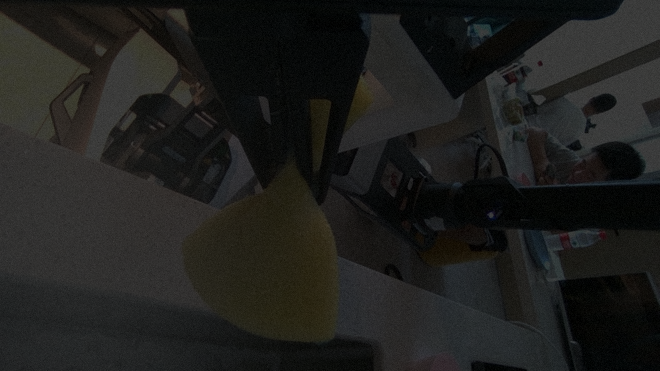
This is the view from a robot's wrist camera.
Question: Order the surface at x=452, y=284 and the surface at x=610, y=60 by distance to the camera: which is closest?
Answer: the surface at x=452, y=284

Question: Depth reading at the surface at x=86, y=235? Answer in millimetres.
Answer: approx. 259 millimetres

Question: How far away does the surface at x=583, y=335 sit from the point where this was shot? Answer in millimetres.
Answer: approx. 1163 millimetres

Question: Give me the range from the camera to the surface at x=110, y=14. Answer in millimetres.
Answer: approx. 1140 millimetres

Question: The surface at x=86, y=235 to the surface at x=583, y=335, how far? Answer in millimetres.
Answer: approx. 1501 millimetres

